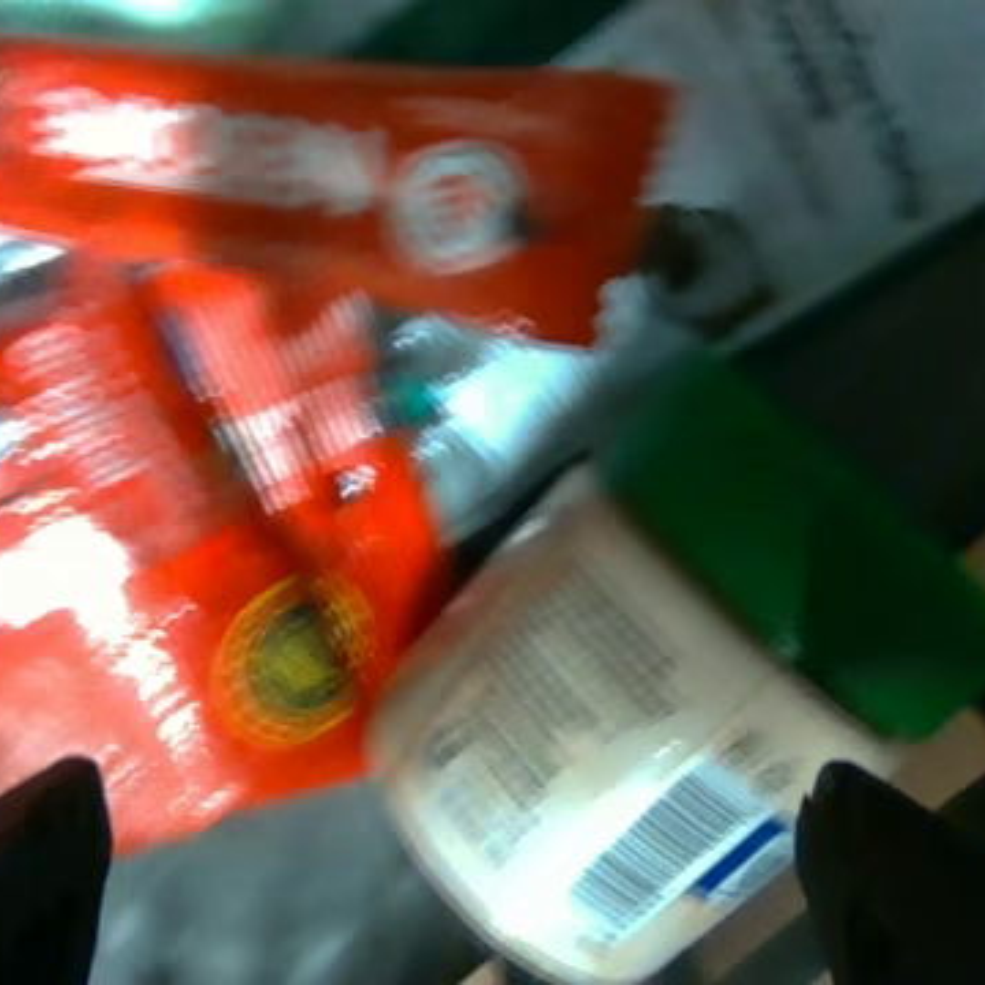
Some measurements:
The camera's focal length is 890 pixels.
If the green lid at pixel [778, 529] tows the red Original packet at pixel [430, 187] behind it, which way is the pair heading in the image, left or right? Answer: right
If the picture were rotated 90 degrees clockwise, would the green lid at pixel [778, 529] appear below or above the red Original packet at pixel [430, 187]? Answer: below
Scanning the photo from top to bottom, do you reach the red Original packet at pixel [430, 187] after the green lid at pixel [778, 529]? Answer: no
